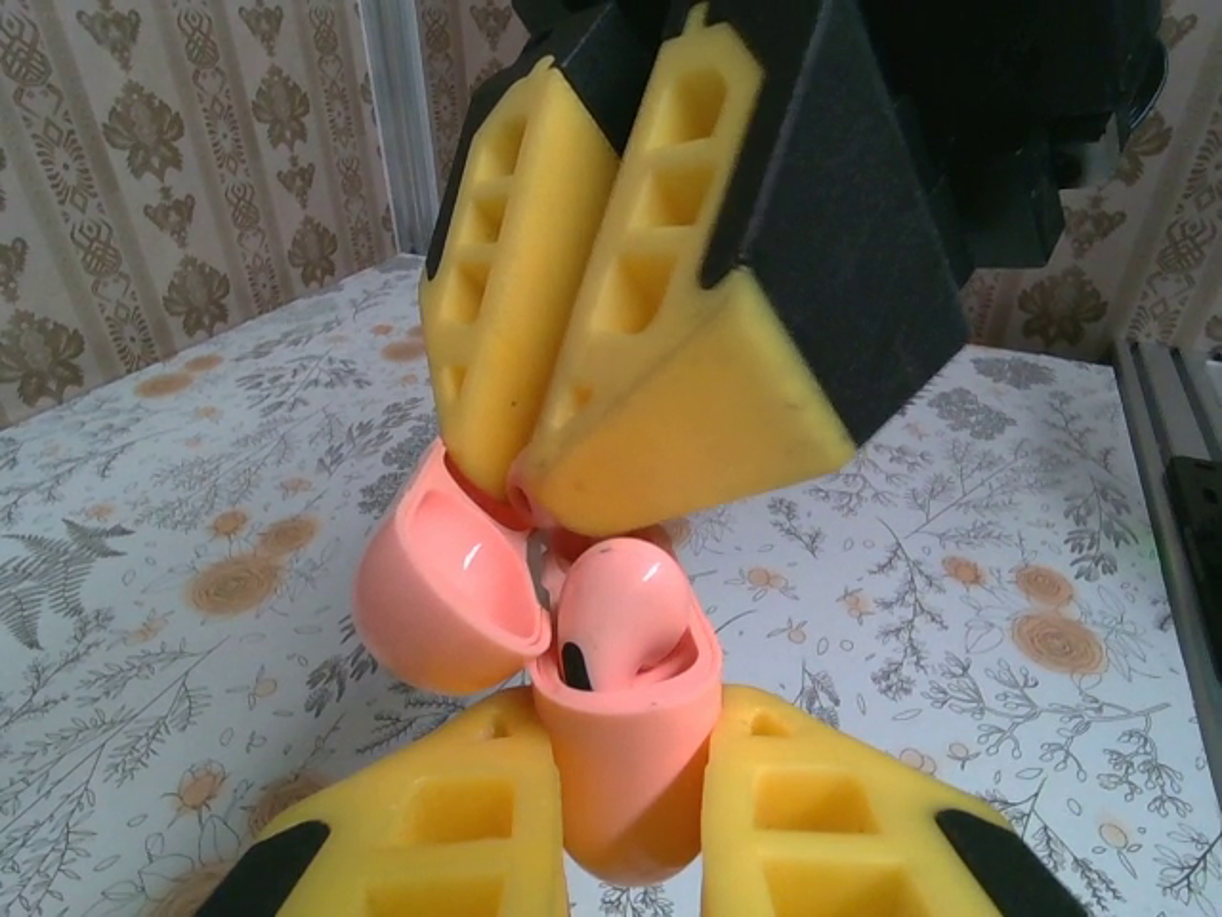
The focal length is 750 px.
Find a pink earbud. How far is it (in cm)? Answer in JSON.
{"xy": [625, 597], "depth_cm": 8.0}
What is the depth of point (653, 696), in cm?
7.4
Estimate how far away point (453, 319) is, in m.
0.116
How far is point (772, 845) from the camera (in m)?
0.059
